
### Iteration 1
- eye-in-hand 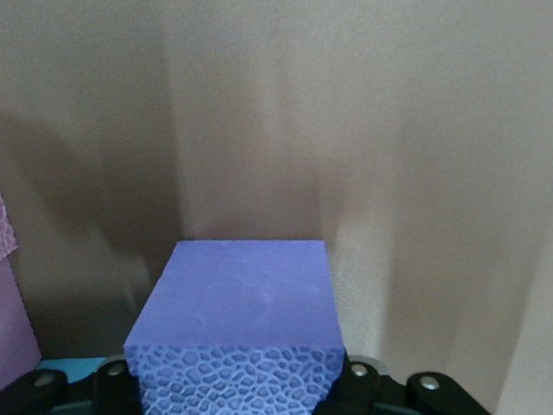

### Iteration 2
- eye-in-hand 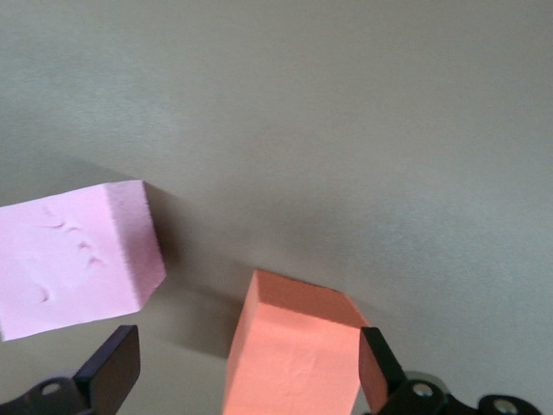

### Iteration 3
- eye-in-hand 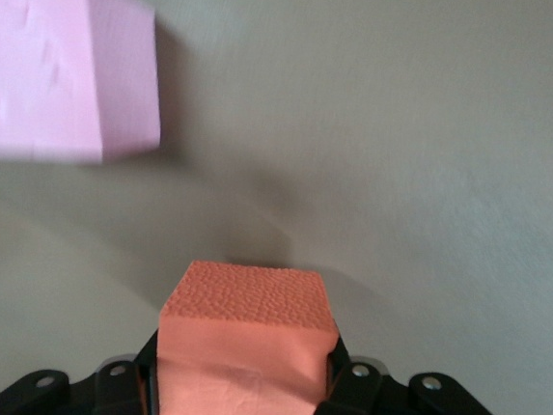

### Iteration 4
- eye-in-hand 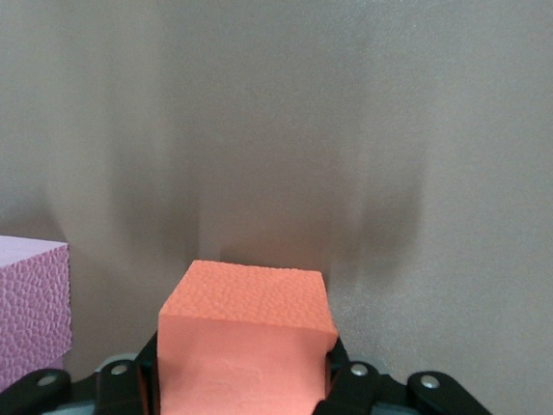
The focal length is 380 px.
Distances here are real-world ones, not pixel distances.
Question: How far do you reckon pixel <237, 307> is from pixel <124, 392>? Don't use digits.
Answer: four centimetres

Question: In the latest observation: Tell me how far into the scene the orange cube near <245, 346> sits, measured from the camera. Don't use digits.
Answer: twelve centimetres

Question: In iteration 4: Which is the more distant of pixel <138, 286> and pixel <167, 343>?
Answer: pixel <138, 286>

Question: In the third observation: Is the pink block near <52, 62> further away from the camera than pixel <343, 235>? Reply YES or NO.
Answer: NO

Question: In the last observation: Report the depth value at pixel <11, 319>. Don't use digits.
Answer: sixteen centimetres

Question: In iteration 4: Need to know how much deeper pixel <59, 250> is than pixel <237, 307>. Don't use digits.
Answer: six centimetres

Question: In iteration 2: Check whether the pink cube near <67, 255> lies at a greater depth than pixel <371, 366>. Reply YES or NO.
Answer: YES

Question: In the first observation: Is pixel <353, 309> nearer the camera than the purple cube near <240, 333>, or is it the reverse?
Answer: the purple cube near <240, 333>

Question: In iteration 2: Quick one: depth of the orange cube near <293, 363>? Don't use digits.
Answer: eighteen centimetres

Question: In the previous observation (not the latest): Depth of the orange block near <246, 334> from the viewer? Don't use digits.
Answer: twelve centimetres

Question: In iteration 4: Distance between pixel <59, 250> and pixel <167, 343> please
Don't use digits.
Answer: eleven centimetres

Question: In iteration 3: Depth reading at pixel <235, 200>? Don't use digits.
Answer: nineteen centimetres

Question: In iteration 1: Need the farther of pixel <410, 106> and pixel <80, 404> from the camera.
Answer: pixel <410, 106>

